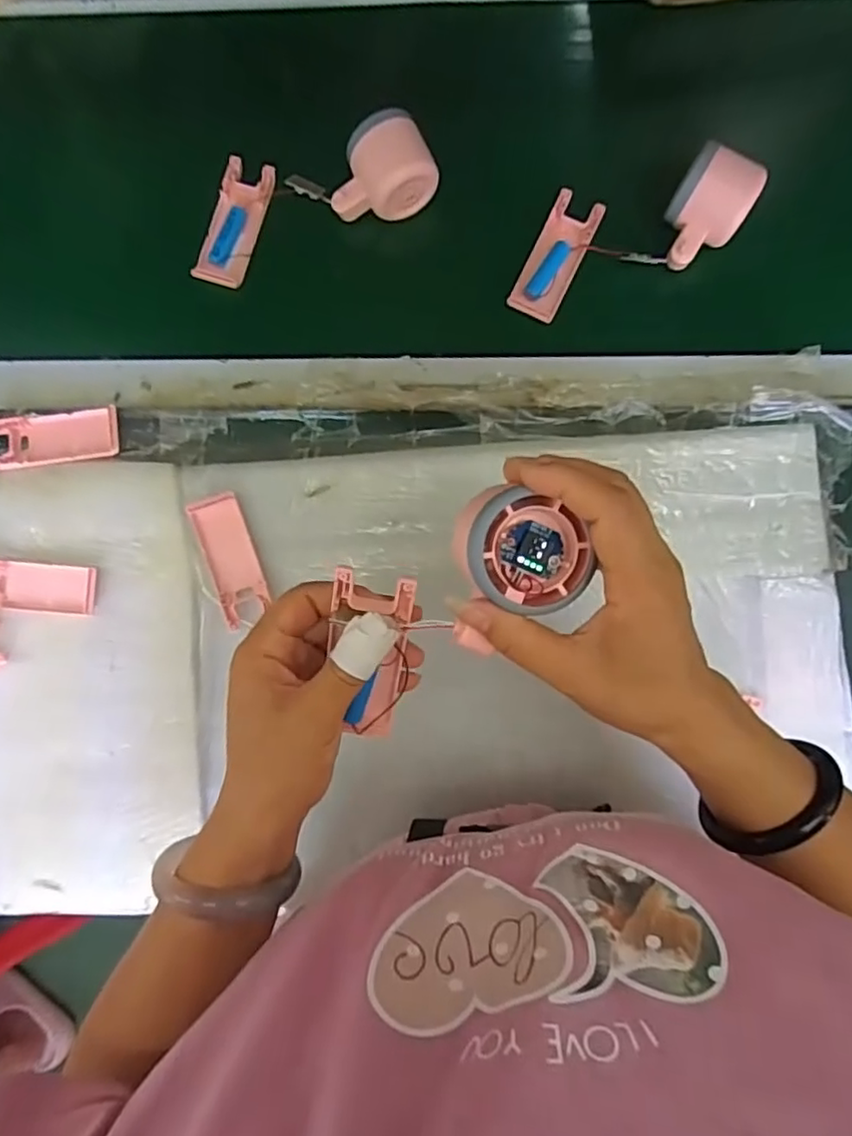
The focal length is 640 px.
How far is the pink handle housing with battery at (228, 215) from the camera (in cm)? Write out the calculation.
Edge pixels: (268, 164), (226, 288)
Physical size ≈ 10.8 cm
Size in pixels = √((268 − 226)² + (288 − 164)²) = 131 px
Distance = focal length × physical size ÷ size in pixels = 640 × 10.8 ÷ 131 = 52.8 cm
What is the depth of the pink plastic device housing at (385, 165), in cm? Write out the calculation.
Edge pixels: (390, 108), (390, 222)
Physical size ≈ 9.0 cm
Size in pixels = 222 − 108 = 114 px
Distance = focal length × physical size ÷ size in pixels = 640 × 9.0 ÷ 114 = 50.5 cm
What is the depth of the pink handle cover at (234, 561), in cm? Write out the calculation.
Edge pixels: (208, 498), (254, 625)
Physical size ≈ 10.6 cm
Size in pixels = √((254 − 208)² + (625 − 498)²) = 135 px
Distance = focal length × physical size ÷ size in pixels = 640 × 10.6 ÷ 135 = 50.3 cm
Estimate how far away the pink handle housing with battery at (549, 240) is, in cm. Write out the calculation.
Edge pixels: (598, 202), (540, 322)
Physical size ≈ 10.8 cm
Size in pixels = √((598 − 540)² + (322 − 202)²) = 133 px
Distance = focal length × physical size ÷ size in pixels = 640 × 10.8 ÷ 133 = 52.0 cm
